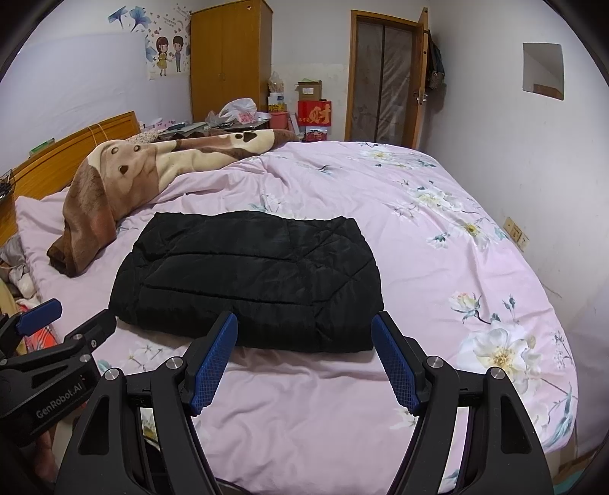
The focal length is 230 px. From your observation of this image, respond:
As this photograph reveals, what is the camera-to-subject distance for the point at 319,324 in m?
0.310

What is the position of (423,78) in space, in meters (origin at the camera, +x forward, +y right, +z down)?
(1.479, 1.109, -1.638)

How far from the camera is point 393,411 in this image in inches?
10.57

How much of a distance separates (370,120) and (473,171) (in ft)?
5.724

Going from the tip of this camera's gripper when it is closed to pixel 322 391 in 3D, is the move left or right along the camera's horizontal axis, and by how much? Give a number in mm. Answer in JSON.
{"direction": "right", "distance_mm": 27}

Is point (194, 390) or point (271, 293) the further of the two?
point (271, 293)

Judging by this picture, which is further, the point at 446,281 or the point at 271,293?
the point at 446,281

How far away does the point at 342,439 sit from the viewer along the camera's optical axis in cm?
23.6

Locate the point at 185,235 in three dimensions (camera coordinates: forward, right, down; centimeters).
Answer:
(42.4, -23.4, -4.1)

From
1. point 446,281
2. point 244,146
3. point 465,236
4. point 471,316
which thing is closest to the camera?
point 471,316

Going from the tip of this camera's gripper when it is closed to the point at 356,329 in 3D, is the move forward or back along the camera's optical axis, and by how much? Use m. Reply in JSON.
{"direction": "forward", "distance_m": 0.183}

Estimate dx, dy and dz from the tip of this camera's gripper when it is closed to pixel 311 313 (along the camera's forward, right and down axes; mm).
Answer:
(186, 10, 43)

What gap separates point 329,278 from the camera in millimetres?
349

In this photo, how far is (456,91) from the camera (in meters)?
1.453

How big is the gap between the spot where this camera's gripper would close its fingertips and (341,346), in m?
0.220

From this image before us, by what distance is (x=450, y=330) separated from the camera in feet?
1.183

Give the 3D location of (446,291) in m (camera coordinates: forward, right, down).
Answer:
(0.433, 0.307, 0.075)

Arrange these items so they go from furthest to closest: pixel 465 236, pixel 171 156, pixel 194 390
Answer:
1. pixel 171 156
2. pixel 465 236
3. pixel 194 390

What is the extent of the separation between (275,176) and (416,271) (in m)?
0.632

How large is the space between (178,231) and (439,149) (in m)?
2.577

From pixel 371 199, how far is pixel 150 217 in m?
0.757

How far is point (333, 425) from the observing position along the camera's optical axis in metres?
0.260

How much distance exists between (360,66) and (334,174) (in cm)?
252.9

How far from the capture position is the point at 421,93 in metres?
1.594

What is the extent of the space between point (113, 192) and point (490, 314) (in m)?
1.113

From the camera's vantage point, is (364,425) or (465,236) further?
(465,236)

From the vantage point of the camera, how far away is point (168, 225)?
0.443 m
